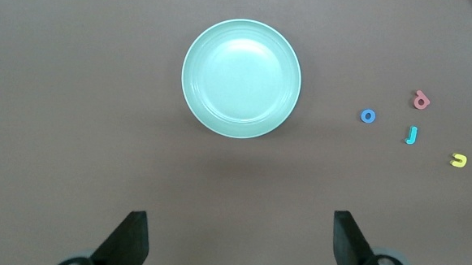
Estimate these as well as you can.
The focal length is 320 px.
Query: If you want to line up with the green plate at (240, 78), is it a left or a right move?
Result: left
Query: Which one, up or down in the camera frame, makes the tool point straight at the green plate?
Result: up
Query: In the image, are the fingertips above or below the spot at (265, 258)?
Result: above
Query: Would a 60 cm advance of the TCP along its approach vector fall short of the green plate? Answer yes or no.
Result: no
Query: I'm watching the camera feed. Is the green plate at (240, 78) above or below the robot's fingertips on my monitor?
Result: above
